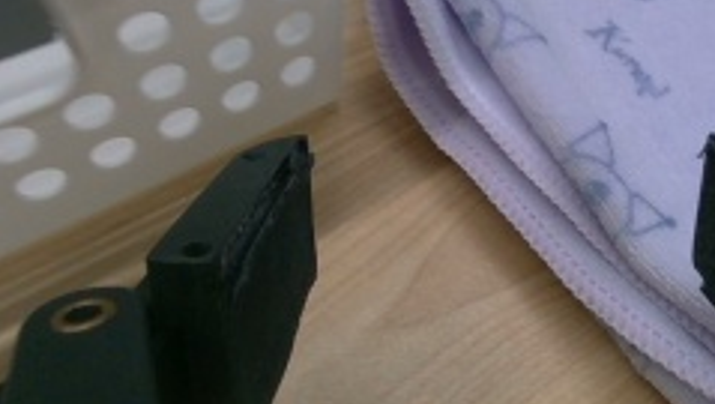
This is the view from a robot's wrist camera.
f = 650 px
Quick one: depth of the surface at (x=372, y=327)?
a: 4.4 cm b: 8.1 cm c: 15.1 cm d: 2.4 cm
c: 15.1 cm
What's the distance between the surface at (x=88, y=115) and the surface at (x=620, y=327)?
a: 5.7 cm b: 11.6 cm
b: 11.6 cm
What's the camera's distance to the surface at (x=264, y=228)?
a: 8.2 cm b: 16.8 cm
a: 8.2 cm
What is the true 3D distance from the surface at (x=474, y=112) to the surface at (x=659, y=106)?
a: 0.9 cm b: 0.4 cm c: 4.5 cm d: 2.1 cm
c: 4.5 cm
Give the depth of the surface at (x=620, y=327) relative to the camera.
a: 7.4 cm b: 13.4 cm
b: 13.4 cm
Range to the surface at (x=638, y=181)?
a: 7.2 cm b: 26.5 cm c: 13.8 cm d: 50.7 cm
c: 13.8 cm
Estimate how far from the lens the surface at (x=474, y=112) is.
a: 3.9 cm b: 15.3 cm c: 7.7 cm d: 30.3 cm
b: 15.3 cm
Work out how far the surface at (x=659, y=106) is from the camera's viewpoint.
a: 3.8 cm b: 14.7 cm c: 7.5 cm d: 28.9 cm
b: 14.7 cm
